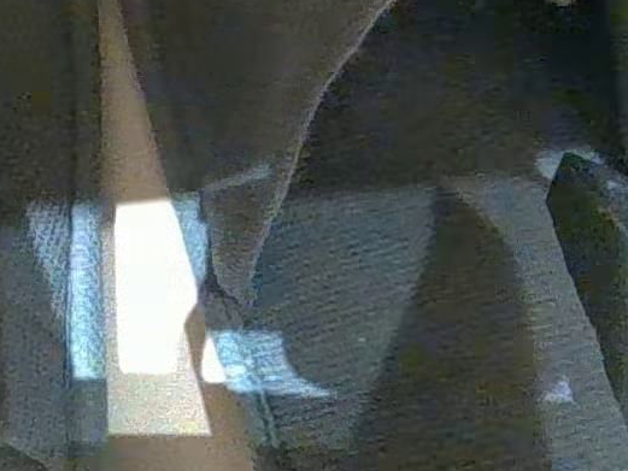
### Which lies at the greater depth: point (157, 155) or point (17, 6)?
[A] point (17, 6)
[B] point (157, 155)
[B]

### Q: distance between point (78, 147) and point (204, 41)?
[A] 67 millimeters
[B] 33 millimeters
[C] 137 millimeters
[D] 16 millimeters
[B]

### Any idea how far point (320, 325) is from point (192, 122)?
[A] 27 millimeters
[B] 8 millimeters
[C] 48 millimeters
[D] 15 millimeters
[C]

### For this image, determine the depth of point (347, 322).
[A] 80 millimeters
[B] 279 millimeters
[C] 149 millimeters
[C]

